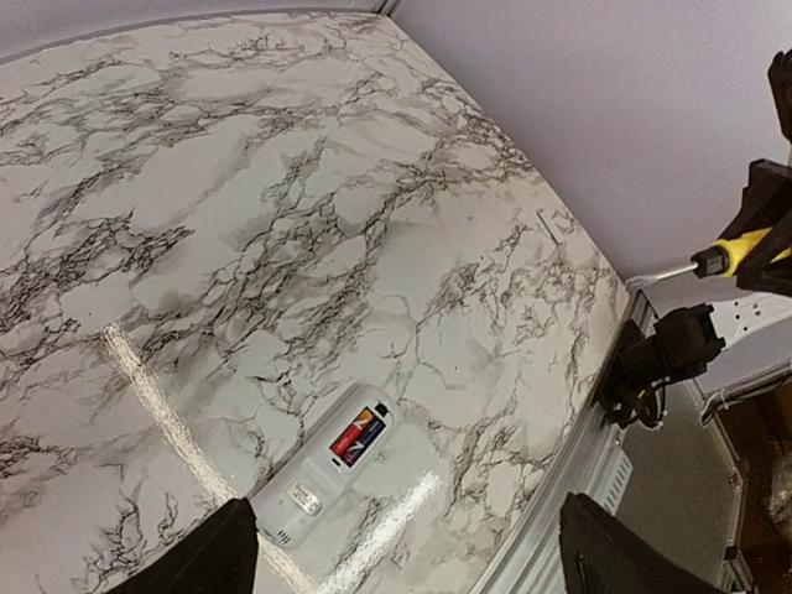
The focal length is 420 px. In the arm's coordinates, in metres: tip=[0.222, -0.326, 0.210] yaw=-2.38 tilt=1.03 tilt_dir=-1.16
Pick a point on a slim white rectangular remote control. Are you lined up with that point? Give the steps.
Slim white rectangular remote control: at (301, 494)
Spot straight below the gripper: (258, 516)
Gap right in the image ≈ 0.024 m
Gap up in the image ≈ 0.018 m
Image right, in the arm's axes = (cos(yaw), sin(yaw)) = (cos(-2.38), sin(-2.38)) = (-0.724, -0.690)
Image up, in the arm's axes = (-sin(yaw), cos(yaw)) = (0.690, -0.724)
Move = gap right * image right + gap up * image up = 0.024 * (-0.724, -0.690) + 0.018 * (0.690, -0.724) = (-0.005, -0.030) m
Target = tip + move = (0.222, -0.326) + (-0.005, -0.030) = (0.217, -0.356) m
Length of the move = sqrt((-0.005)^2 + (-0.030)^2) = 0.030 m
Lined up (within 0.02 m)? 0.030 >= 0.02, so no
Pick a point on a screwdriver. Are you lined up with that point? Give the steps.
Screwdriver: at (719, 260)
Spot straight below the gripper: (258, 516)
Gap right in the image ≈ 0.148 m
Gap up in the image ≈ 0.100 m
Image right, in the arm's axes = (cos(yaw), sin(yaw)) = (cos(-2.38), sin(-2.38)) = (-0.724, -0.690)
Image up, in the arm's axes = (-sin(yaw), cos(yaw)) = (0.690, -0.724)
Move = gap right * image right + gap up * image up = 0.148 * (-0.724, -0.690) + 0.100 * (0.690, -0.724) = (-0.038, -0.175) m
Target = tip + move = (0.222, -0.326) + (-0.038, -0.175) = (0.184, -0.501) m
Length of the move = sqrt((-0.038)^2 + (-0.175)^2) = 0.179 m
Lined up (within 0.02 m)? 0.179 >= 0.02, so no
